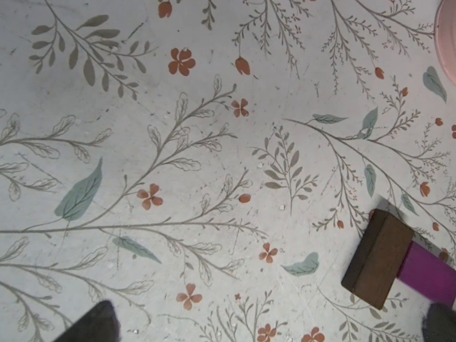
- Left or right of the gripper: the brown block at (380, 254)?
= right
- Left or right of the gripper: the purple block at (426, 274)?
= right
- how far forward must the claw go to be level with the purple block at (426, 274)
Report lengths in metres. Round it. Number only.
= 0.11
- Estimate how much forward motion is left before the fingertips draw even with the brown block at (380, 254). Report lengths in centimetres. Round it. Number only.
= 10
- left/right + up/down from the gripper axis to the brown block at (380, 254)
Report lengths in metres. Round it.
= right: 0.08 / down: 0.08
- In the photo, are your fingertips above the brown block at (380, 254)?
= no
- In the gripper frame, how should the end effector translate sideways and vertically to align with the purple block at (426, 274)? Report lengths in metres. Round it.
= right: 0.12 / down: 0.10
